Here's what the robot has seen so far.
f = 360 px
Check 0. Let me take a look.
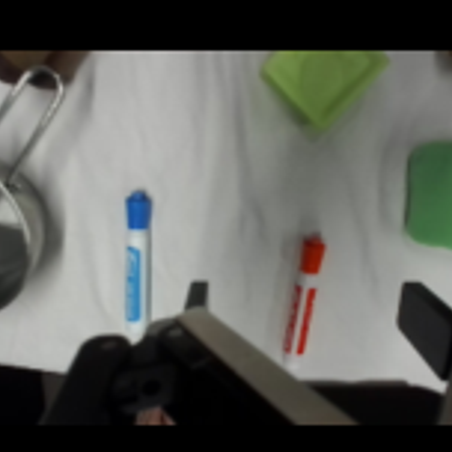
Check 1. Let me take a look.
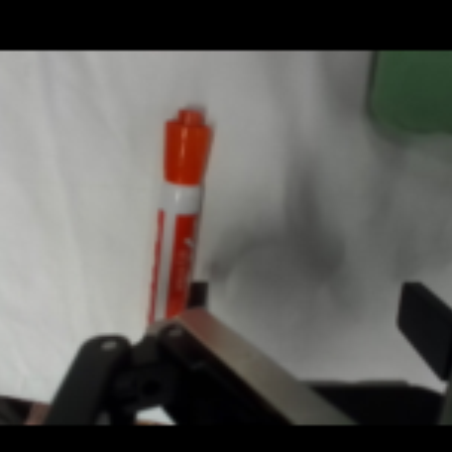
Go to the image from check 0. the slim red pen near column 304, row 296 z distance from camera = 0.302 metres
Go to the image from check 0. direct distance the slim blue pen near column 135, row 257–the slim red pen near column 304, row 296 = 0.145 metres
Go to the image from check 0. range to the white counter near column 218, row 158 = 0.280 metres
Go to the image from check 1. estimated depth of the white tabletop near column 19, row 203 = 0.167 metres
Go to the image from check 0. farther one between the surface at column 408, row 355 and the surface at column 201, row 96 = the surface at column 408, row 355
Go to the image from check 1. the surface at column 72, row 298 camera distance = 0.182 metres
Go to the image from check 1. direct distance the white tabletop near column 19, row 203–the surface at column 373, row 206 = 0.162 metres
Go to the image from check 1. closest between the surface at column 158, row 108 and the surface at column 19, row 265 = the surface at column 158, row 108
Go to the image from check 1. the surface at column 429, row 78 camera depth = 0.120 metres
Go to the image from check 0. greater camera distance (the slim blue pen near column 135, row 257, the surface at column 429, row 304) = the slim blue pen near column 135, row 257
